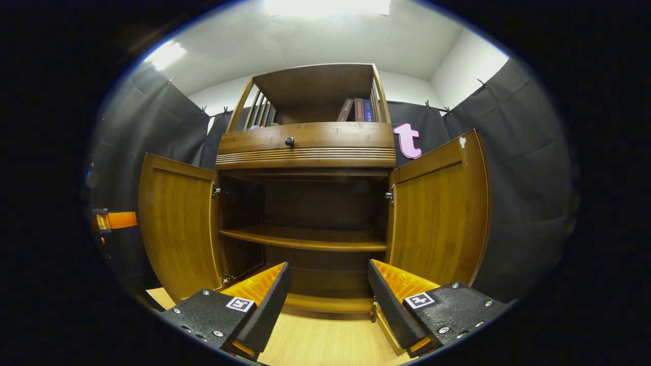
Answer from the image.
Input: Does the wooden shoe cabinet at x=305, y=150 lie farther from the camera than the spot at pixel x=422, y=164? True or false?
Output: true
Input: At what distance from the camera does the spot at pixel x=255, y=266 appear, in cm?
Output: approximately 65.8 cm
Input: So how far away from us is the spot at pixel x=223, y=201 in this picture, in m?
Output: approximately 0.497 m
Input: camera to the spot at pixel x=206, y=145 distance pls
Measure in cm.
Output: approximately 96.9 cm
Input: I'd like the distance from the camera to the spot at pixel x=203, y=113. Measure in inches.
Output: approximately 39.5 in
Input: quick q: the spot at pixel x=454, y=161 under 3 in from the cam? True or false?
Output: false
